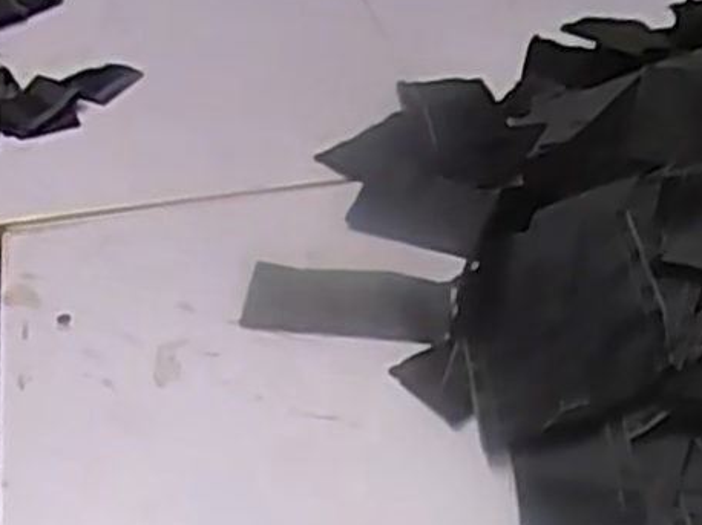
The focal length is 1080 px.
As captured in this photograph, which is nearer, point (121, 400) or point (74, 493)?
point (74, 493)

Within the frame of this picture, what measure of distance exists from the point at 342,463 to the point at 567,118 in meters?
0.326

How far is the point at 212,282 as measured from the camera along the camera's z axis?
633 millimetres

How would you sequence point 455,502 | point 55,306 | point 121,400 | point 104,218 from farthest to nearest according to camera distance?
point 104,218
point 55,306
point 121,400
point 455,502

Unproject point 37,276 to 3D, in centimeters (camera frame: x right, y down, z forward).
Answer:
(-18.8, 0.9, 64.8)

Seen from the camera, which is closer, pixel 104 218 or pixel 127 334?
pixel 127 334

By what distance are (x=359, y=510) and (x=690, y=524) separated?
149mm

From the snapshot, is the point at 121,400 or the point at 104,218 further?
the point at 104,218

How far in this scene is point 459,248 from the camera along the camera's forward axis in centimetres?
65.0

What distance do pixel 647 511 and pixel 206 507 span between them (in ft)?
0.662

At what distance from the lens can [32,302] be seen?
630 millimetres

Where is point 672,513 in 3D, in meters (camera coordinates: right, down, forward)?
(0.141, 0.111, 0.471)

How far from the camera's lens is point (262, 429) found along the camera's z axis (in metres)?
0.541

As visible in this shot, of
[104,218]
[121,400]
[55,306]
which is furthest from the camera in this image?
[104,218]

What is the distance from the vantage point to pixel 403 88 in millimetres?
832

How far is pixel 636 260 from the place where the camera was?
0.552 m

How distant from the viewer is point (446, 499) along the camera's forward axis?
50.1 cm

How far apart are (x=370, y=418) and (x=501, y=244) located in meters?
0.137

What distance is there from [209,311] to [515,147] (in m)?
0.239

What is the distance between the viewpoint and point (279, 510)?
503 millimetres

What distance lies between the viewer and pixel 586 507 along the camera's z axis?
1.576 feet

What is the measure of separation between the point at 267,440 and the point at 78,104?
38.1 cm

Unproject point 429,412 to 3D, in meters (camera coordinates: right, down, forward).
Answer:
(0.040, 0.076, 0.545)
